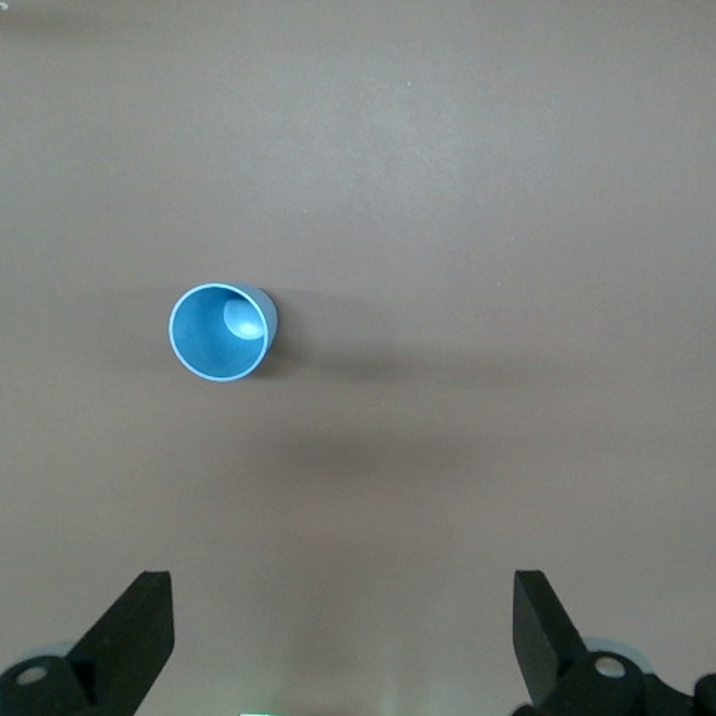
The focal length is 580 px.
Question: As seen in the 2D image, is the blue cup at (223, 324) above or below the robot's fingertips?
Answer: above

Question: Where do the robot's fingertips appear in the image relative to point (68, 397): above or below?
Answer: below

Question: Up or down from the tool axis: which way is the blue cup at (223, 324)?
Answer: up

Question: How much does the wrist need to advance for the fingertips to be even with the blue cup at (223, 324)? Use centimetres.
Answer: 39.0 cm

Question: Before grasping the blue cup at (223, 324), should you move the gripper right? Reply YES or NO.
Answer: NO

